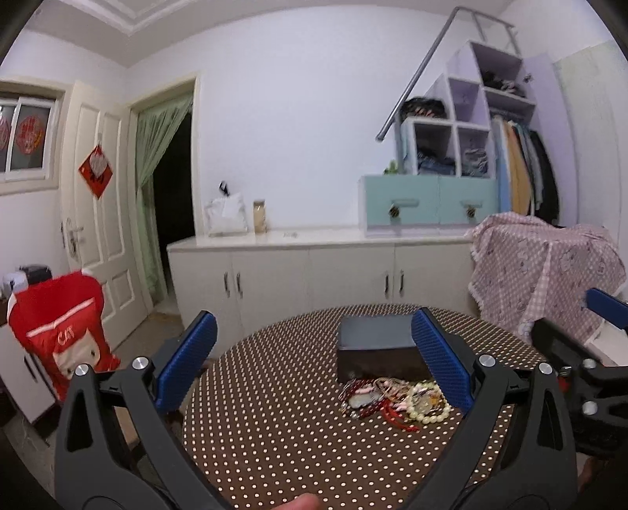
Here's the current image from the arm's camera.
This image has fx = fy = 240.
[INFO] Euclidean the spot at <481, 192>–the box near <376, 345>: 43 inches
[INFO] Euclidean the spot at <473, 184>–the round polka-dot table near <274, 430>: 49 inches
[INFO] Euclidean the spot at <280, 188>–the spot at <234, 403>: 52 inches
